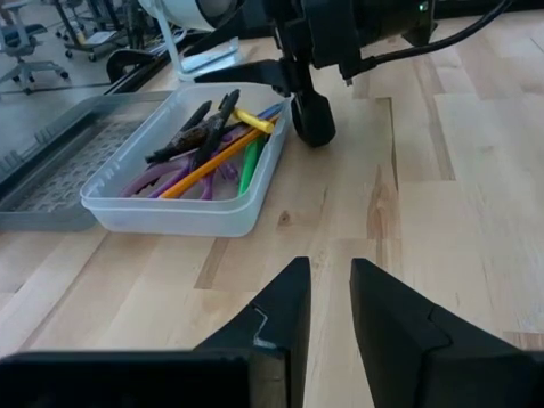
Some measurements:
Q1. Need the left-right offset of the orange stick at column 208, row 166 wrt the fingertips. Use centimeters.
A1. Looks like 8.3 centimeters to the left.

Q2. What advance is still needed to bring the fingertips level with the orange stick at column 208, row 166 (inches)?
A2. 7.8 inches from the fingertips.

